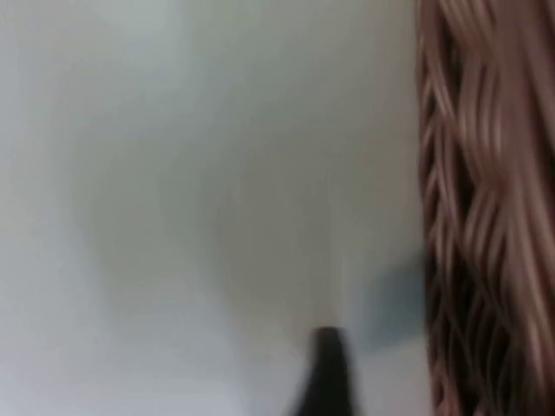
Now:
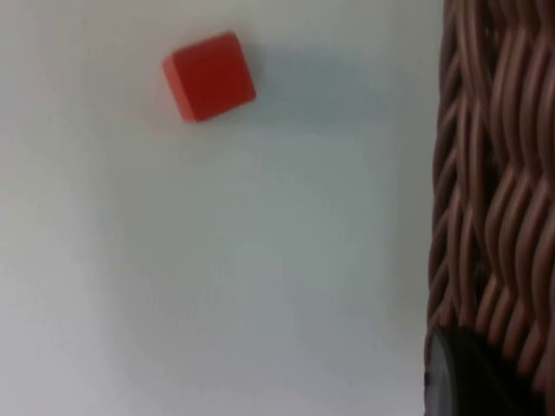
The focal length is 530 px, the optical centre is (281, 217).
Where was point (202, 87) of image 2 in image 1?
out of view
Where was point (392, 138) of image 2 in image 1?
out of view
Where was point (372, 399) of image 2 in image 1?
out of view
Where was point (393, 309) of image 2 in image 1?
out of view
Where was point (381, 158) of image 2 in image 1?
out of view
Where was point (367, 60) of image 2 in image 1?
out of view
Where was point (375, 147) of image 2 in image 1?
out of view
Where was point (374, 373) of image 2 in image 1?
out of view
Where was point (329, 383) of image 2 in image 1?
out of view
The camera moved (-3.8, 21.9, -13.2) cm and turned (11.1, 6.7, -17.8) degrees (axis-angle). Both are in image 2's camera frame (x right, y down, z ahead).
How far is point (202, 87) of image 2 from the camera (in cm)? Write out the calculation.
Match in image 1: out of view, so can't triangulate
Estimated depth ~ 22.2 cm
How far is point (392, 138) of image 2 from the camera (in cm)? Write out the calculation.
Match in image 1: out of view, so can't triangulate
Estimated depth ~ 29.2 cm
